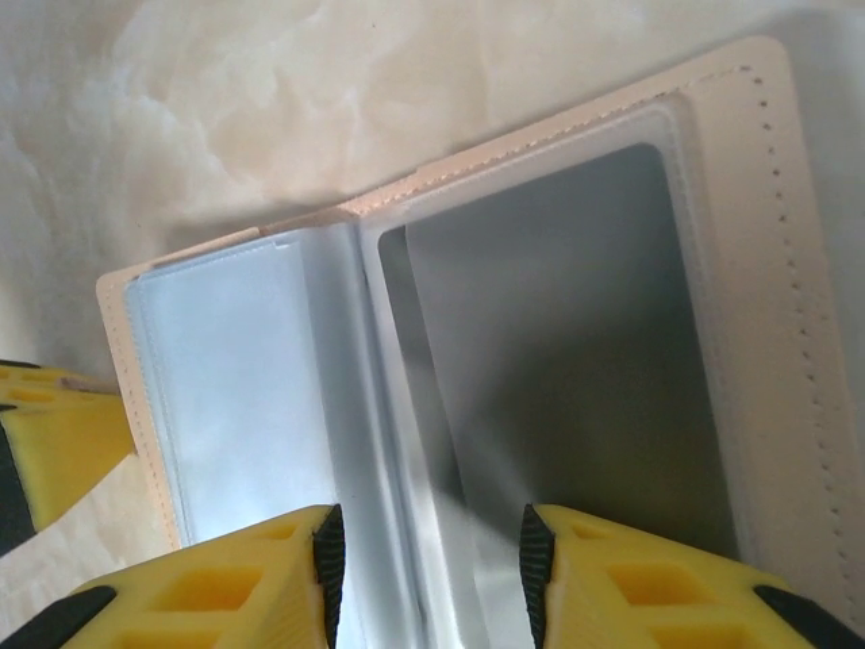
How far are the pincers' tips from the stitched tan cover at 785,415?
5.8 cm
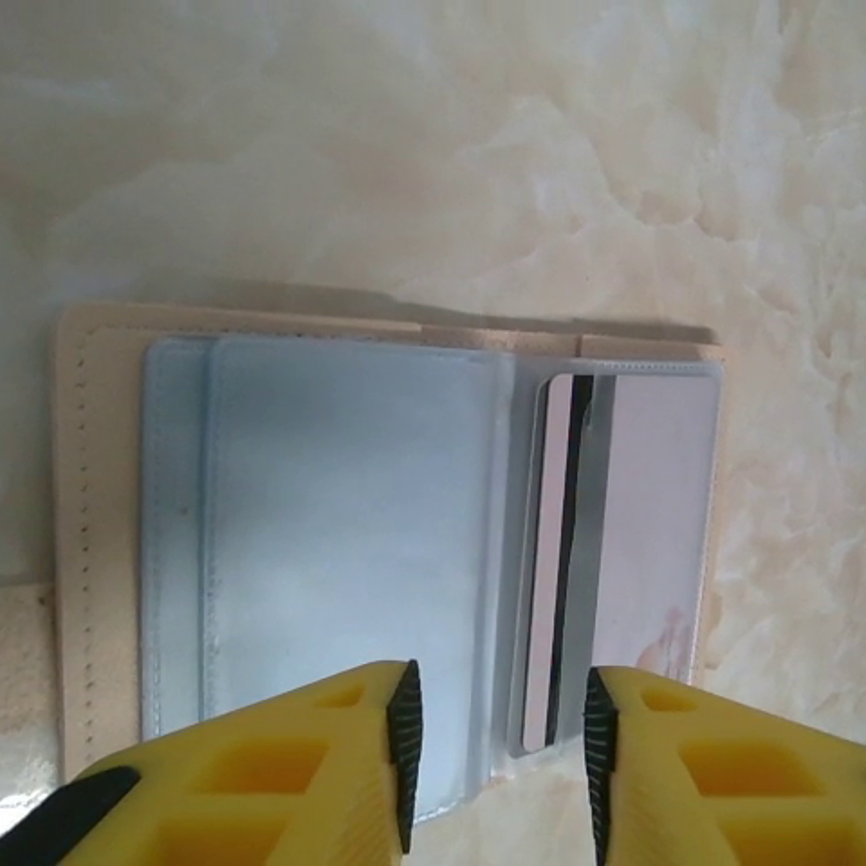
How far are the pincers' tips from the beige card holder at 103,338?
7.7 cm
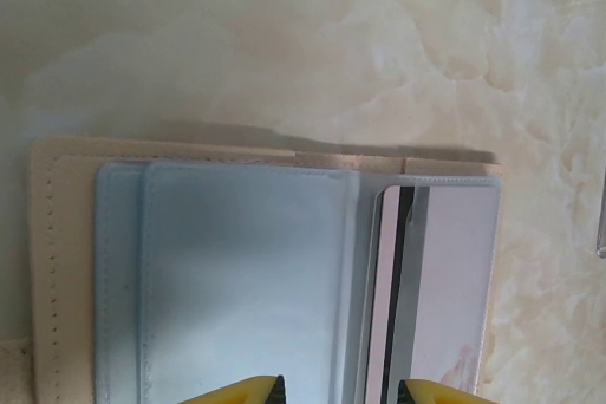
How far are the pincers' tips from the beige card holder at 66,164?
7.4 cm
